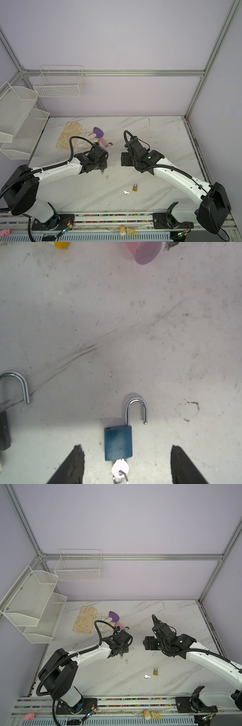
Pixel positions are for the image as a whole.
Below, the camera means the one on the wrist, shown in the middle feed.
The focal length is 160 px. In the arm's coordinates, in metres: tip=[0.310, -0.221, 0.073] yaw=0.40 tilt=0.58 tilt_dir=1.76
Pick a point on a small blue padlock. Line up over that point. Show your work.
Small blue padlock: at (118, 443)
Going straight down, the gripper lands at: (119, 431)
Error right in the picture ~ 0.000 m
Error up in the picture ~ -0.009 m
Picture right, in the arm's axes = (cos(yaw), sin(yaw)) = (cos(0.40), sin(0.40)) = (0.921, 0.389)
Picture up, in the arm's axes = (-sin(yaw), cos(yaw)) = (-0.389, 0.921)
Move = error right * picture right + error up * picture up = 0.000 * (0.921, 0.389) + (-0.009) * (-0.389, 0.921) = (0.004, -0.008) m
New position = tip + move = (0.310, -0.221) + (0.004, -0.008) = (0.314, -0.229) m
Length of the move = sqrt(0.004**2 + (-0.008)**2) = 0.009 m
Lined up before the move (within 0.02 m)? 0.009 < 0.02, so yes
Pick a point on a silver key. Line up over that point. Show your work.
Silver key: at (120, 468)
Going straight down, the gripper lands at: (119, 431)
Error right in the picture ~ 0.002 m
Error up in the picture ~ -0.033 m
Picture right, in the arm's axes = (cos(yaw), sin(yaw)) = (cos(0.40), sin(0.40)) = (0.921, 0.389)
Picture up, in the arm's axes = (-sin(yaw), cos(yaw)) = (-0.389, 0.921)
Move = error right * picture right + error up * picture up = 0.002 * (0.921, 0.389) + (-0.033) * (-0.389, 0.921) = (0.015, -0.030) m
New position = tip + move = (0.310, -0.221) + (0.015, -0.030) = (0.325, -0.251) m
Length of the move = sqrt(0.015**2 + (-0.030)**2) = 0.034 m
Lined up before the move (within 0.02 m)? 0.034 >= 0.02, so no
